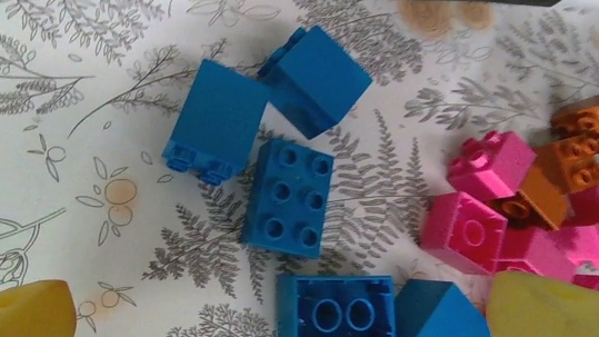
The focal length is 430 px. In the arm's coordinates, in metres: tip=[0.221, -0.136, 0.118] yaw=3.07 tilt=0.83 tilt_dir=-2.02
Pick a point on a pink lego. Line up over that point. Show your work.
Pink lego: at (491, 167)
Where the gripper would land: (190, 289)
Offset right in the picture ≈ 0.143 m
Offset up in the picture ≈ 0.055 m
Picture right, in the arm's axes = (cos(yaw), sin(yaw)) = (cos(3.07), sin(3.07)) = (-0.997, 0.072)
Picture up, in the arm's axes = (-sin(yaw), cos(yaw)) = (-0.072, -0.997)
Move = offset right × picture right + offset up × picture up = 0.143 × (-0.997, 0.072) + 0.055 × (-0.072, -0.997) = (-0.147, -0.045) m
Goal = tip + move = (0.221, -0.136) + (-0.147, -0.045) = (0.074, -0.181) m
Length of the move = √((-0.147)² + (-0.045)²) = 0.154 m
Lined up before the move (within 0.02 m)? 0.154 ≥ 0.02, so no
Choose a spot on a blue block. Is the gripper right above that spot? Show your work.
Blue block: at (215, 132)
Where the gripper would land: (190, 289)
Offset right in the picture ≈ 0.001 m
Offset up in the picture ≈ 0.059 m
Picture right, in the arm's axes = (cos(yaw), sin(yaw)) = (cos(3.07), sin(3.07)) = (-0.997, 0.072)
Picture up, in the arm's axes = (-sin(yaw), cos(yaw)) = (-0.072, -0.997)
Move = offset right × picture right + offset up × picture up = 0.001 × (-0.997, 0.072) + 0.059 × (-0.072, -0.997) = (-0.005, -0.059) m
Goal = tip + move = (0.221, -0.136) + (-0.005, -0.059) = (0.216, -0.195) m
Length of the move = √((-0.005)² + (-0.059)²) = 0.059 m
Lined up (within 0.02 m)? 0.059 ≥ 0.02, so no
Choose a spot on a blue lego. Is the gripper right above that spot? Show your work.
Blue lego: at (313, 78)
Where the gripper would land: (190, 289)
Offset right in the picture ≈ 0.045 m
Offset up in the picture ≈ 0.089 m
Picture right, in the arm's axes = (cos(yaw), sin(yaw)) = (cos(3.07), sin(3.07)) = (-0.997, 0.072)
Picture up, in the arm's axes = (-sin(yaw), cos(yaw)) = (-0.072, -0.997)
Move = offset right × picture right + offset up × picture up = 0.045 × (-0.997, 0.072) + 0.089 × (-0.072, -0.997) = (-0.051, -0.085) m
Goal = tip + move = (0.221, -0.136) + (-0.051, -0.085) = (0.170, -0.221) m
Length of the move = √((-0.051)² + (-0.085)²) = 0.099 m
Lined up (within 0.02 m)? 0.099 ≥ 0.02, so no
